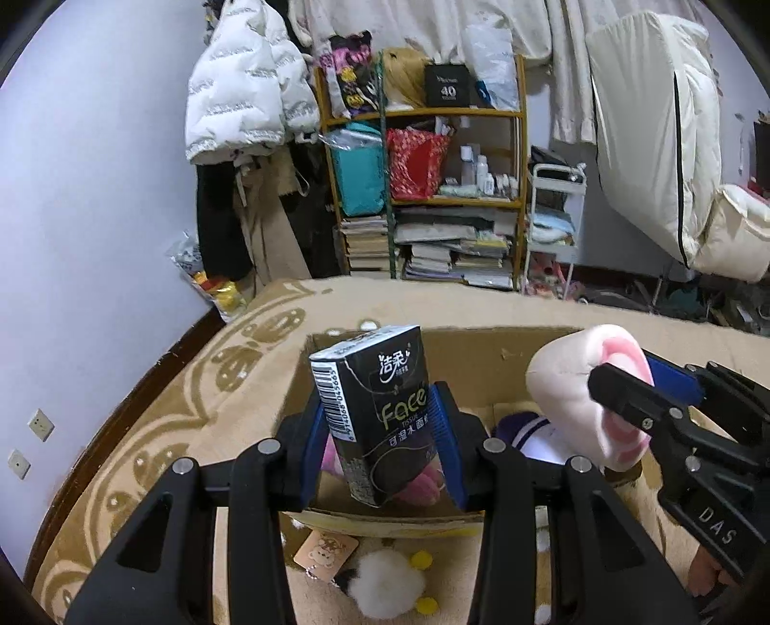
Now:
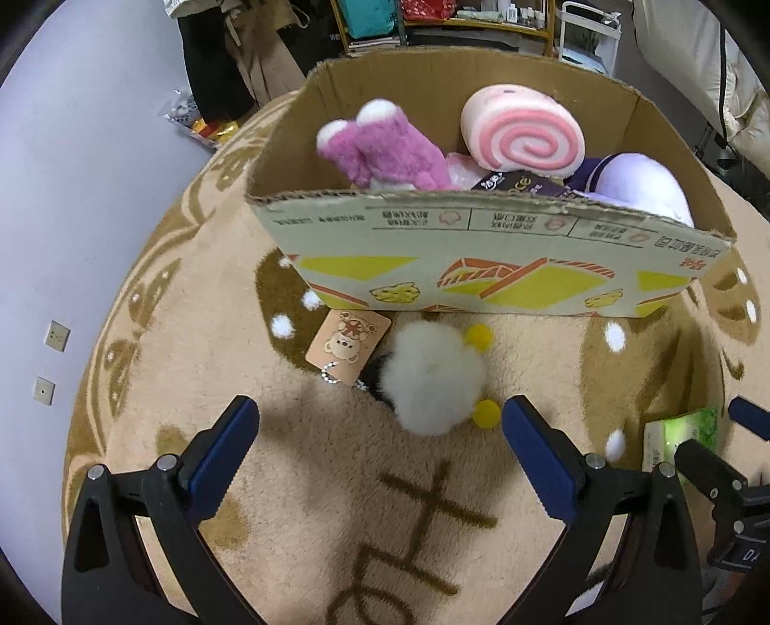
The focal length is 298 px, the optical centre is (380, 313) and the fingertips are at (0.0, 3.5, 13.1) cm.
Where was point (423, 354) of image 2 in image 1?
[377, 576]
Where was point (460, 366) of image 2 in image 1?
[405, 582]
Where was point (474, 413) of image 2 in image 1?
[417, 605]
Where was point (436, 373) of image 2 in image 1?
[387, 586]
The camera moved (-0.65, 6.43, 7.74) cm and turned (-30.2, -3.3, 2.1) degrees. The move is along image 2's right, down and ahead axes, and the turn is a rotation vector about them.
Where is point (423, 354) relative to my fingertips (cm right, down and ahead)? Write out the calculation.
Match in image 1: (377, 576)
Lens distortion: significant, but it mostly cancels in the depth
Without the rotation = (377, 576) rotated by (30.2, 3.3, -2.1) degrees = (398, 372)
Disparity in x = 398 − 423 = -25 px
Pixels from centre = 398 − 380 = 18 px
Depth = (focal length × move right − pixels from centre × move ahead) ÷ disparity = (298 × (-0.65) − 18 × 7.74) ÷ (-25) = (-193.7 − 139.32) ÷ (-25) = -333.02 ÷ (-25) = 13.3 cm
Right of the camera = (x − centre x) × depth ÷ focal length = (423 − 380) × 13.3 ÷ 298 = 1.9 cm
Down from the camera = (y − centre y) × depth ÷ focal length = (354 − 313) × 13.3 ÷ 298 = 1.8 cm
From the fingertips = (right, down, depth) − fingertips = (1.9, 1.8, 13.3) − (0.0, 3.5, 13.1) = (1.9, -1.7, 0.2) cm
Between the fingers? maybe
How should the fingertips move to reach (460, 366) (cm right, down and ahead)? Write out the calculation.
Match in image 1: (405, 582)
Lens distortion: too large to triangulate
Depth ≈ 13.9 cm
Right of the camera ≈ 3.9 cm
Down from the camera ≈ 2.6 cm
From the fingertips = (right, down, depth) − fingertips = (3.9, 2.6, 13.9) − (0.0, 3.5, 13.1) = (3.9, -0.9, 0.8) cm
Between the fingers? maybe
